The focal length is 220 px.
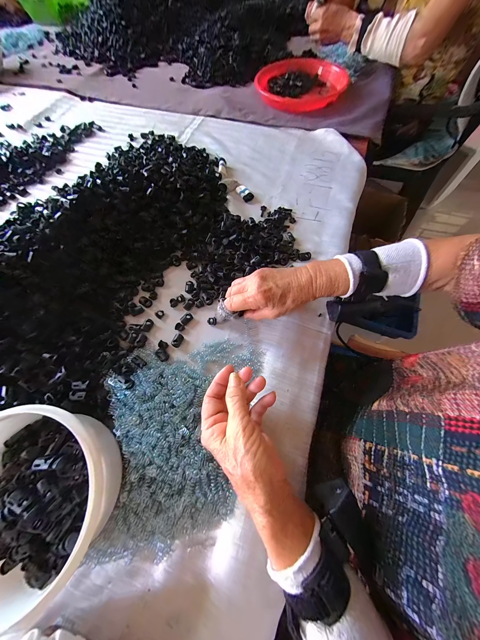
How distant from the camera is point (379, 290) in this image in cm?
27.9

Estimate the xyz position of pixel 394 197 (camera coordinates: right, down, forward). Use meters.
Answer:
(0.484, -0.384, 0.679)

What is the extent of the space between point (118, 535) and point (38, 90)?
1.118 meters

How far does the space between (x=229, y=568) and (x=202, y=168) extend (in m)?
0.631

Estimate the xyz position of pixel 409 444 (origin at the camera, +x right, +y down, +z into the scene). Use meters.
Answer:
(0.173, 0.127, 0.221)

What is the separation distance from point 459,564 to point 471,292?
9.21 inches

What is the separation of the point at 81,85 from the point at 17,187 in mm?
468

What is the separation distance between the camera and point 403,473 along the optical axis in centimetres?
22.0

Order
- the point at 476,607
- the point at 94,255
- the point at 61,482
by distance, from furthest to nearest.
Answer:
the point at 94,255 → the point at 61,482 → the point at 476,607

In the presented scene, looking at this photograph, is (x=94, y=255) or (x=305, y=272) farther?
(x=94, y=255)

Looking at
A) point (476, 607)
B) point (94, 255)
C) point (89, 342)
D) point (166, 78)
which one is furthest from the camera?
point (166, 78)

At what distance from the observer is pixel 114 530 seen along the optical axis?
0.245 meters

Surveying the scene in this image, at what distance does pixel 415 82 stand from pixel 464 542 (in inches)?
33.05

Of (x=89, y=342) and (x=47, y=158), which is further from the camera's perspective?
(x=47, y=158)

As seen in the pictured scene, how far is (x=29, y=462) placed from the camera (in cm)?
21.6

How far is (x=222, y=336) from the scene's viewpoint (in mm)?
336

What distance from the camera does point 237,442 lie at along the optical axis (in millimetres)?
198

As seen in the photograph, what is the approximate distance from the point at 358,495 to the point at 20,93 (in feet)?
4.077

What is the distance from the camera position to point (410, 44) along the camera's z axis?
16.76 inches

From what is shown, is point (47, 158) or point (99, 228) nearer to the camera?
point (99, 228)

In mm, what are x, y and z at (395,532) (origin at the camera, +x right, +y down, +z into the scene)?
(146, 200, 204)

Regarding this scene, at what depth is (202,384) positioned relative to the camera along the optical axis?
295mm

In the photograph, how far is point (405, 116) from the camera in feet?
1.767
